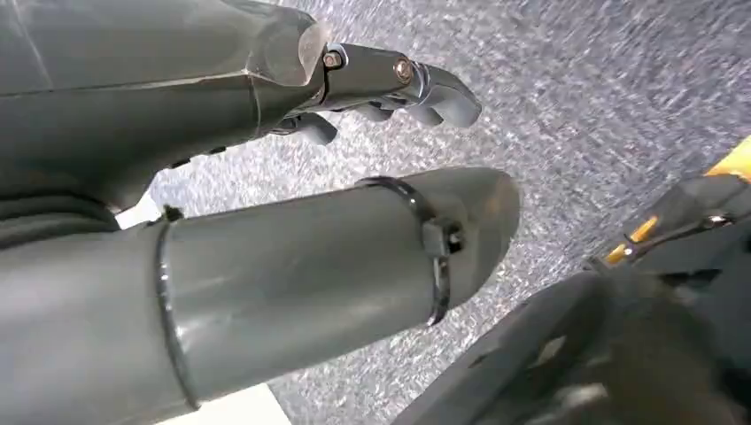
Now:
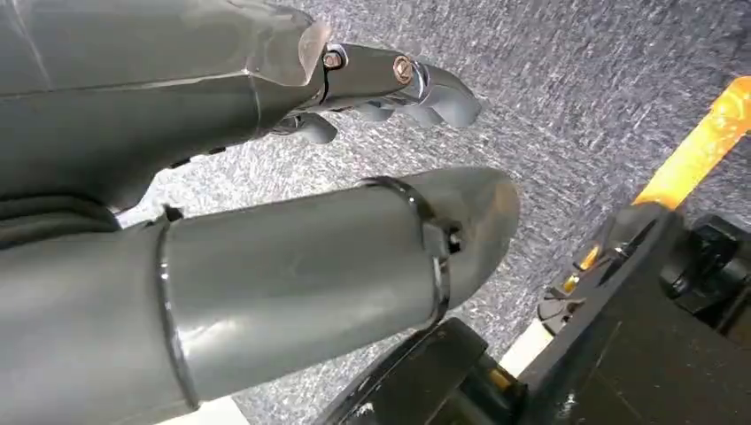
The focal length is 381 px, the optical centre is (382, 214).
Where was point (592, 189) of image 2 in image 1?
[659, 154]
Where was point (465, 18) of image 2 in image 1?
out of view
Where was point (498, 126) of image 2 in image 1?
[559, 73]
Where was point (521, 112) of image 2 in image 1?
[589, 58]
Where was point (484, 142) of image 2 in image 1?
[540, 90]
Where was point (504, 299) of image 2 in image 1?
[536, 265]
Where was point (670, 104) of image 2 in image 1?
out of view
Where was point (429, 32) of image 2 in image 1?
out of view
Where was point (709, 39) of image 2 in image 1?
out of view
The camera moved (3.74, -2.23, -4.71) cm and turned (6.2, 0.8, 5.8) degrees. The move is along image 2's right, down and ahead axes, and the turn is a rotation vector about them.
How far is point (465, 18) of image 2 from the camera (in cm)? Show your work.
Same point in image 1: out of view, so can't triangulate
Estimated depth ≈ 58.1 cm
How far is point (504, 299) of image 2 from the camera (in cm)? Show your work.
Same point in image 1: (536, 265)
Lens distortion: small
Without the rotation = (536, 265) rotated by (-6.2, -0.8, -5.8) degrees = (539, 291)
Parallax in x = 539 - 504 = 35 px
Pixels from centre = 539 - 382 = 157 px
Depth = (focal length × move right - pixels from centre × move ahead) / parallax = (381 × 3.74 - 157 × (-4.71)) / 35 = (1424.94 - (-739.47)) / 35 = 2164.41 / 35 = 61.8 cm
